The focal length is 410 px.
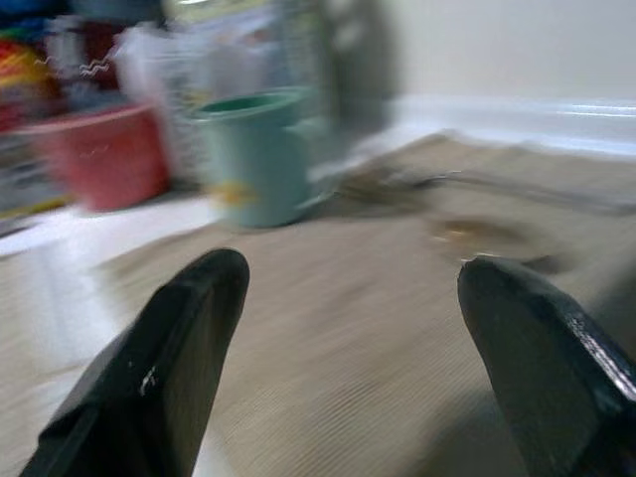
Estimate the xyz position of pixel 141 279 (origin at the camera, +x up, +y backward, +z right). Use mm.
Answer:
(-25, -242, -107)

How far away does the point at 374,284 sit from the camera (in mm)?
204

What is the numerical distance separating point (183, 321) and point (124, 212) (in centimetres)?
32.9

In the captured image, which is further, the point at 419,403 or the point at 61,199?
the point at 61,199

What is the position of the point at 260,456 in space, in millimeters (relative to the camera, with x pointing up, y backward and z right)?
(-71, -130, -19)

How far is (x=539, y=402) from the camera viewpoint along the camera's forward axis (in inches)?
2.81

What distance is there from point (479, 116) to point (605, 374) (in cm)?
36.5

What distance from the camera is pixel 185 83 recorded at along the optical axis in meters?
0.34

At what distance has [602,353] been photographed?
62mm

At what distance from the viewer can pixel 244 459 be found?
0.13 metres

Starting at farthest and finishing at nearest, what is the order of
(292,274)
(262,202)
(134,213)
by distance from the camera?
(134,213)
(262,202)
(292,274)

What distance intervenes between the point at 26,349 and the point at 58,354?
0.02 meters

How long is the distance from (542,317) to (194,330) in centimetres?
6.0

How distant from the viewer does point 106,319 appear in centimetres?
21.2

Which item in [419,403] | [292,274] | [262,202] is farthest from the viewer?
[262,202]

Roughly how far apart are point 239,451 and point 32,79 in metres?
0.41

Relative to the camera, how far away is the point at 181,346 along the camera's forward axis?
0.212 feet

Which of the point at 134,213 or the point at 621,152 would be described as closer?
the point at 621,152

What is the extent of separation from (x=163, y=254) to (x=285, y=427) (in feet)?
0.55

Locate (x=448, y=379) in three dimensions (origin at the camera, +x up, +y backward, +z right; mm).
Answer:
(-52, -147, 47)

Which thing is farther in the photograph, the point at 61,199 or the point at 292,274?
the point at 61,199

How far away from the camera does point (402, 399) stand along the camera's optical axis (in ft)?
0.47

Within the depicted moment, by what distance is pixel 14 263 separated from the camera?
0.29 meters
